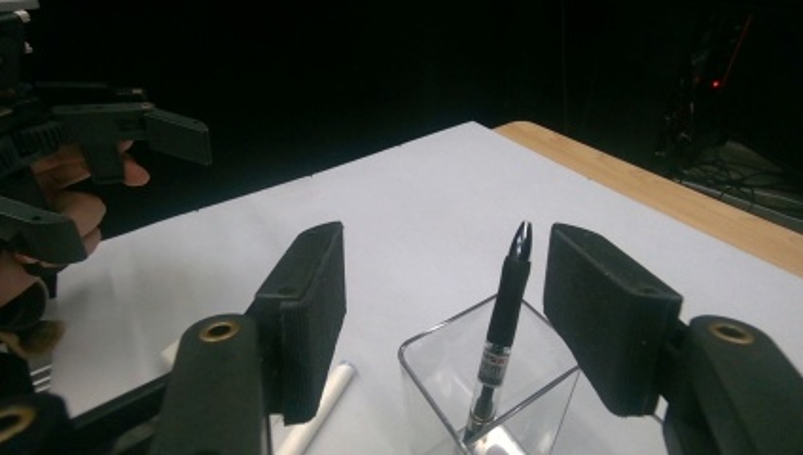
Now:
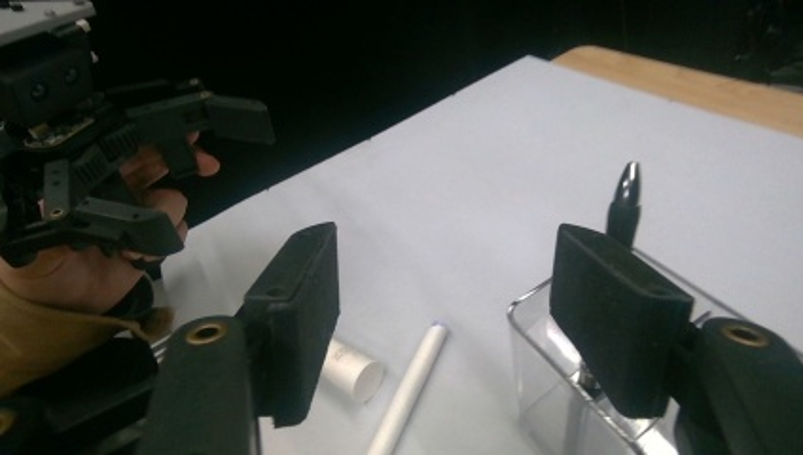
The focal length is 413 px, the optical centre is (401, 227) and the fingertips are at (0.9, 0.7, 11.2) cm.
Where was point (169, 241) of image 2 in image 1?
[72, 250]
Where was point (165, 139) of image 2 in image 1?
[93, 142]
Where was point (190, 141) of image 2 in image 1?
[121, 148]
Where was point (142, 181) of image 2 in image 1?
[58, 181]
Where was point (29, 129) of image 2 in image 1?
out of view
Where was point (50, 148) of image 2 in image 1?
out of view
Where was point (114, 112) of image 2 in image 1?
[38, 107]
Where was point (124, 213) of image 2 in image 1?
[22, 213]
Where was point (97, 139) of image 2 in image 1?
[11, 131]
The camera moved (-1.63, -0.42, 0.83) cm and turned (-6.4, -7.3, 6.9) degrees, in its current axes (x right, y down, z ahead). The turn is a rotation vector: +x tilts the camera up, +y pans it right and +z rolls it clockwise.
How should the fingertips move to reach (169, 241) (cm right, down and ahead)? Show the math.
Same point in image 1: (72, 250)
Lens distortion: small, but there's too little parallax to triangulate reliably
Estimated depth ≈ 18.5 cm
Right of the camera = (x - centre x) * depth / focal length = (169 - 401) * 18.5 / 413 = -10.4 cm
Down from the camera = (y - centre y) * depth / focal length = (241 - 227) * 18.5 / 413 = 0.6 cm
Offset = (right, down, depth) - fingertips = (-10.4, 0.6, 18.5) - (0.9, 0.7, 11.2) = (-11.3, -0.1, 7.3) cm
Between the fingers? no
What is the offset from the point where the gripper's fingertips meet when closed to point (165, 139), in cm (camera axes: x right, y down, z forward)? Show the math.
Same point in image 1: (93, 142)
Lens distortion: small, but there's too little parallax to triangulate reliably
Estimated depth ≈ 25.1 cm
Right of the camera ≈ -14.5 cm
Down from the camera ≈ -5.4 cm
Offset = (right, down, depth) - fingertips = (-14.5, -5.4, 25.1) - (0.9, 0.7, 11.2) = (-15.4, -6.1, 13.9) cm
Between the fingers? no
